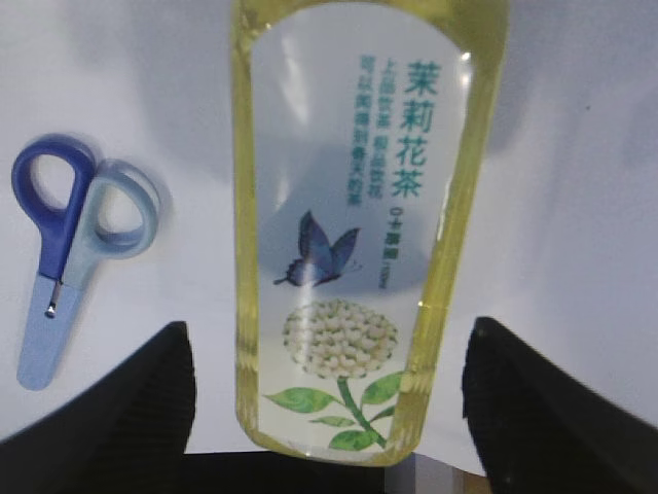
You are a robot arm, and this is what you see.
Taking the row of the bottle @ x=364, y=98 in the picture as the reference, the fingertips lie below it.
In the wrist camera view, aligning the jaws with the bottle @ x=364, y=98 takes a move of 0 in right and 2 in up.
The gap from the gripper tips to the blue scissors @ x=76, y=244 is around 4 in.
